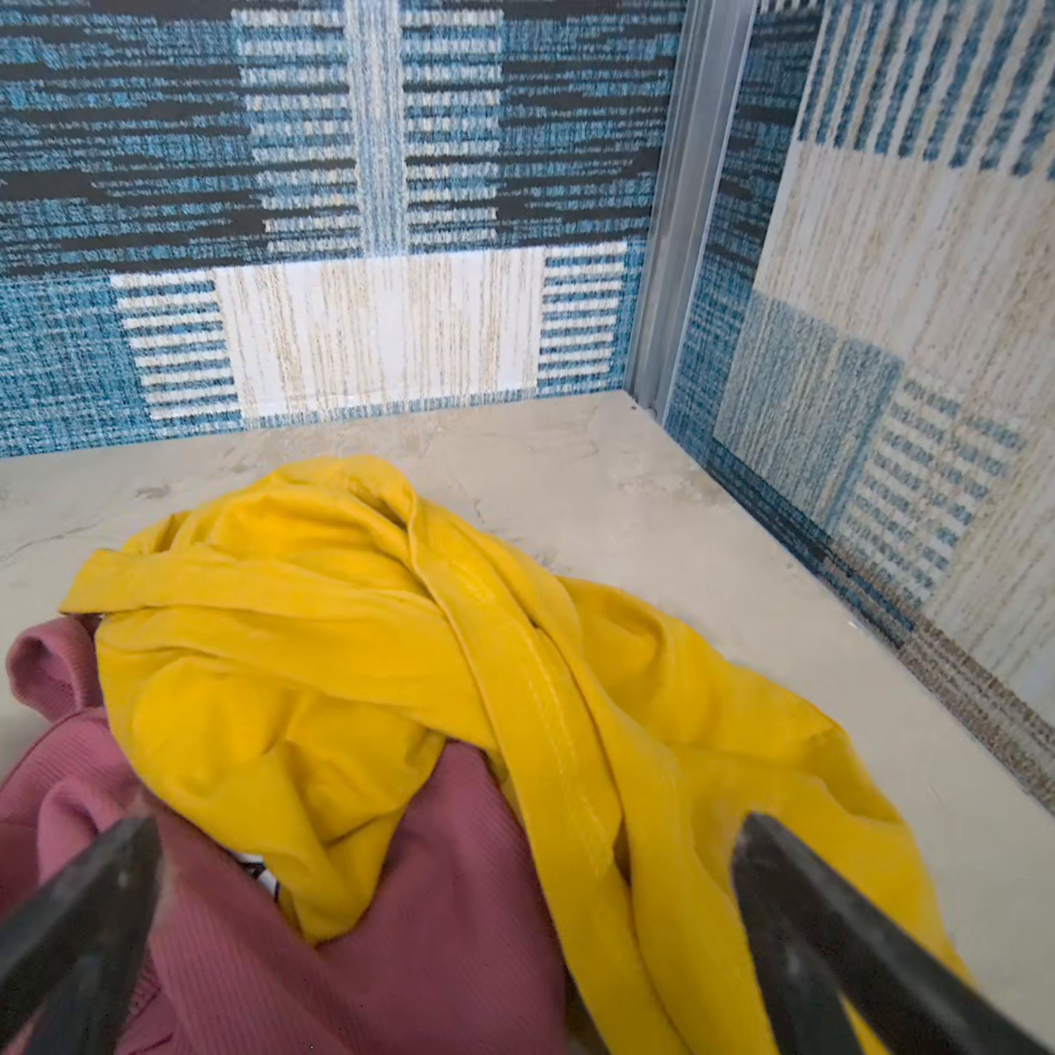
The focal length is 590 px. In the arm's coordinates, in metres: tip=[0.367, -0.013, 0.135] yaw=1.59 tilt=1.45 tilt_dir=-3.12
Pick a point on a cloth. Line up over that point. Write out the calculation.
Cloth: pixel (447, 976)
Going straight down, the gripper lands at: (445, 1042)
Offset right in the image ~ 0.000 m
Offset up in the image ~ 0.012 m
Image right, in the arm's axes = (cos(yaw), sin(yaw)) = (cos(1.59), sin(1.59)) = (-0.019, 1.000)
Image up, in the arm's axes = (-sin(yaw), cos(yaw)) = (-1.000, -0.019)
Move = offset right * image right + offset up * image up = 0.000 * (-0.019, 1.000) + 0.012 * (-1.000, -0.019) = (-0.012, 0.000) m
Goal = tip + move = (0.367, -0.013) + (-0.012, 0.000) = (0.355, -0.013) m
Length of the move = sqrt((-0.012)**2 + 0.000**2) = 0.012 m
Lined up before the move (within 0.02 m)? 0.012 < 0.02, so yes
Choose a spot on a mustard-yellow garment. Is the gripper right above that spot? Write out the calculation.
Mustard-yellow garment: pixel (323, 628)
Going straight down, the gripper lands at: (445, 1042)
Offset right in the image ~ -0.034 m
Offset up in the image ~ 0.080 m
Image right, in the arm's axes = (cos(yaw), sin(yaw)) = (cos(1.59), sin(1.59)) = (-0.019, 1.000)
Image up, in the arm's axes = (-sin(yaw), cos(yaw)) = (-1.000, -0.019)
Move = offset right * image right + offset up * image up = -0.034 * (-0.019, 1.000) + 0.080 * (-1.000, -0.019) = (-0.079, -0.036) m
Goal = tip + move = (0.367, -0.013) + (-0.079, -0.036) = (0.288, -0.049) m
Length of the move = sqrt((-0.079)**2 + (-0.036)**2) = 0.087 m
Lined up (within 0.02 m)? 0.087 >= 0.02, so no
